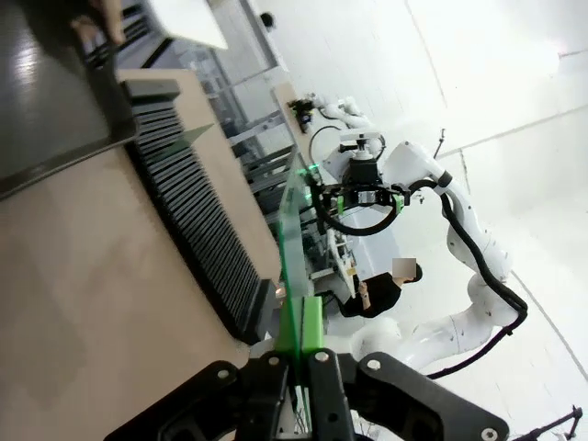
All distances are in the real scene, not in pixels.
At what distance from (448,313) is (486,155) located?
218.4 centimetres

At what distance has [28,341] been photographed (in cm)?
20.8

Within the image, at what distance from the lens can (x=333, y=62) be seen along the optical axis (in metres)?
3.608

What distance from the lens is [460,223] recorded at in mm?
703

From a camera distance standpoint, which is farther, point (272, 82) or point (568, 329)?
point (272, 82)

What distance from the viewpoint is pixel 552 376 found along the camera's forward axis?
211.9cm

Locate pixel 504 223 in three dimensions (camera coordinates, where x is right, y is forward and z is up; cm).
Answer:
(298.0, 406.3, 2.9)

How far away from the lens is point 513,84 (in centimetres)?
335.7

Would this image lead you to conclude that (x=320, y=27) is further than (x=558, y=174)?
No

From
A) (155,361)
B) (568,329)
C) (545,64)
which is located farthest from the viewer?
(545,64)

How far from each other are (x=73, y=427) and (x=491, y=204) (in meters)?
4.974

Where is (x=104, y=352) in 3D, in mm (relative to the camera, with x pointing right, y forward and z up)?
(-197, 289, -131)

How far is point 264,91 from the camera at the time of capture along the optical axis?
3.543 metres

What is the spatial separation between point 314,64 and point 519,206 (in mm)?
3481

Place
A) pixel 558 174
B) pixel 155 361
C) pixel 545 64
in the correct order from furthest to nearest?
pixel 558 174, pixel 545 64, pixel 155 361

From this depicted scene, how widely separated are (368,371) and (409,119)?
166.18 inches

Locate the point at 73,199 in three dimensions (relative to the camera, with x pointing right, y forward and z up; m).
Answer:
(-0.246, 0.312, 0.029)

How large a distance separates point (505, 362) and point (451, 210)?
107.85 inches

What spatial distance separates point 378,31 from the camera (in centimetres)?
336.3

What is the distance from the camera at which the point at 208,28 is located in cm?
102.6

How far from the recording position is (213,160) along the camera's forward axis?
72.3 cm

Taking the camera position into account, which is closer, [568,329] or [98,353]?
[98,353]

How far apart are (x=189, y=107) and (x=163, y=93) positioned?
177 millimetres
